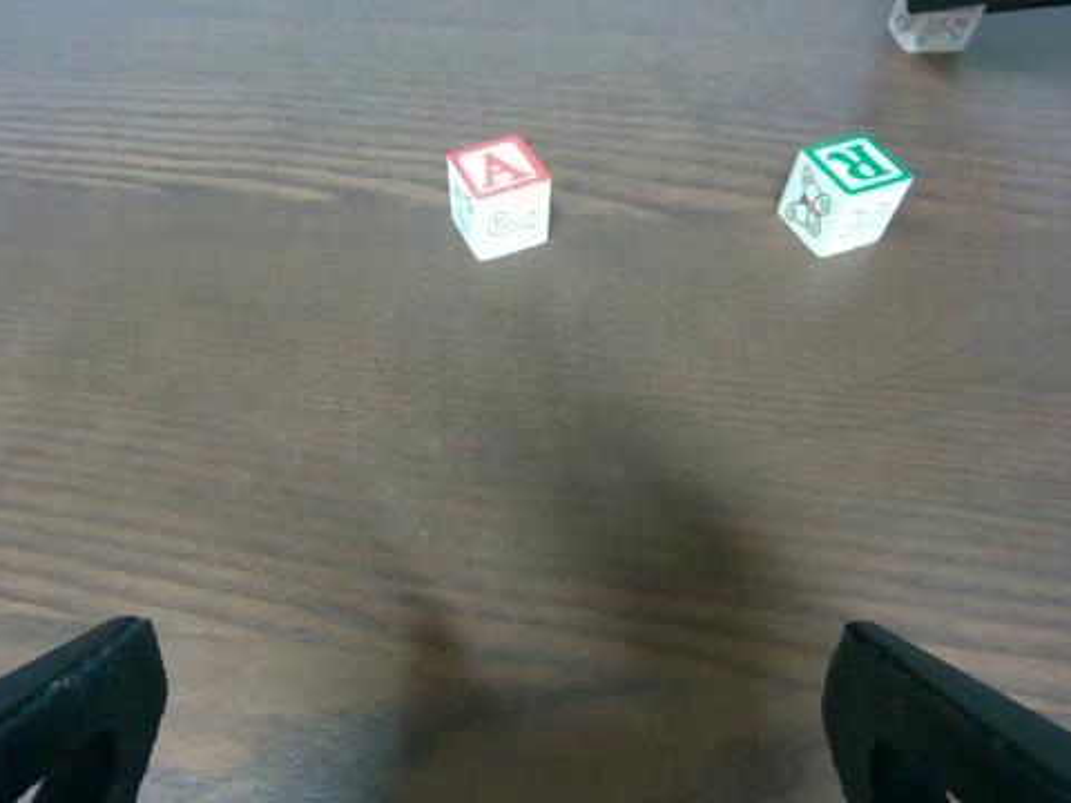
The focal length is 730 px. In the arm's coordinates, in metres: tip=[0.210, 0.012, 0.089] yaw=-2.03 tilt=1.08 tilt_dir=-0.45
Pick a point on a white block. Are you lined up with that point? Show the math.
White block: at (936, 32)
Where the gripper would land if lowered vertically: (487, 778)
Offset right in the picture ≈ 0.217 m
Offset up in the picture ≈ 0.326 m
Picture right, in the arm's axes = (cos(yaw), sin(yaw)) = (cos(-2.03), sin(-2.03)) = (-0.443, -0.896)
Picture up, in the arm's axes = (-sin(yaw), cos(yaw)) = (0.896, -0.443)
Move = offset right × picture right + offset up × picture up = 0.217 × (-0.443, -0.896) + 0.326 × (0.896, -0.443) = (0.196, -0.339) m
Goal = tip + move = (0.210, 0.012) + (0.196, -0.339) = (0.406, -0.327) m
Distance to move = √(0.196² + (-0.339)²) = 0.392 m
Lined up (within 0.02 m)? 0.392 ≥ 0.02, so no
